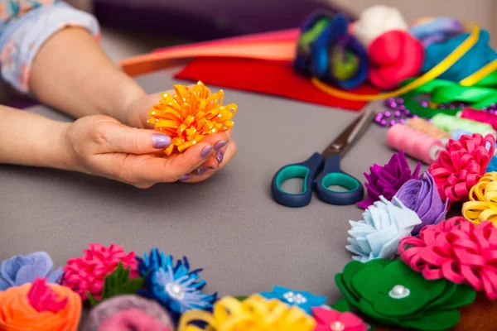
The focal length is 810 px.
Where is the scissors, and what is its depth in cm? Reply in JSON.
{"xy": [325, 171], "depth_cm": 72.3}
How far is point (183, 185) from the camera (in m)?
0.730
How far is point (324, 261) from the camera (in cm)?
63.9
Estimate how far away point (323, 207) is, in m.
0.695
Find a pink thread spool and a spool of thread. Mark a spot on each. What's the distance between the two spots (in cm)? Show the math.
Pink thread spool: at (414, 143), depth ≈ 75.4 cm
Spool of thread: at (461, 124), depth ≈ 77.4 cm
Gap in the image plane ≈ 5.3 cm
Depth gap = 77.4 − 75.4 = 2.0 cm
Distance = √(gap in the image plane² + depth gap²) = √(5.3² + 2.0²) = 5.7 cm
